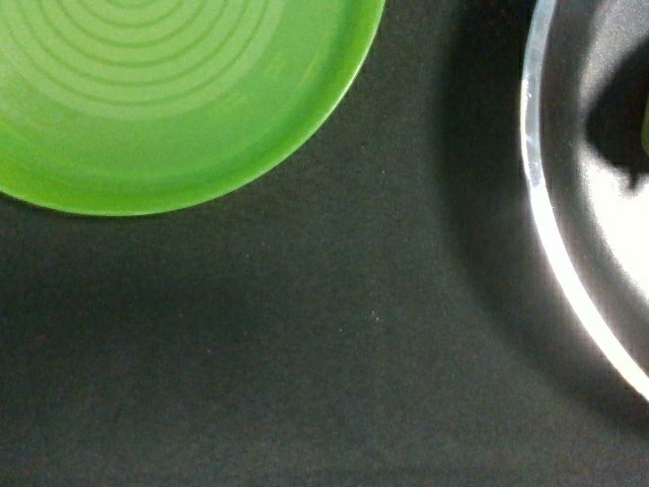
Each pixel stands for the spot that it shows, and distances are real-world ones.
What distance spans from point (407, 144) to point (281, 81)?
51mm

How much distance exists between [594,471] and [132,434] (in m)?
0.167

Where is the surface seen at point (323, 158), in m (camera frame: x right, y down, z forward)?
(-0.001, -0.032, 0.226)

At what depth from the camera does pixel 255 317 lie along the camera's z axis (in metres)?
0.226

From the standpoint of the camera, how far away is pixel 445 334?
22.5 cm

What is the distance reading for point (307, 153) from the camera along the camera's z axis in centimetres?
22.6

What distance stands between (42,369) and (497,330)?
16.6cm

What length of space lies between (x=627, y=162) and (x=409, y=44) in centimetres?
8.9

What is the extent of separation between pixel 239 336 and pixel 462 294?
0.083m

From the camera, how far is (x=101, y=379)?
0.225 metres

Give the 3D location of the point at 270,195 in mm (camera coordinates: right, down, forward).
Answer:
(-20, -18, 226)

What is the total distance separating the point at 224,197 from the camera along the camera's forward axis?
226 mm

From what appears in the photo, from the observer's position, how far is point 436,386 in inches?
8.86

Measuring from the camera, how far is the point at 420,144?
0.226m

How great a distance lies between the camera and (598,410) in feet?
0.735

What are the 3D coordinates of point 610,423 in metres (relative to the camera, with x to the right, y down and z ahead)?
(0.103, 0.064, 0.224)

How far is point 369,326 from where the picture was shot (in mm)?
226

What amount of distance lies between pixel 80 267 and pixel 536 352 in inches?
6.63
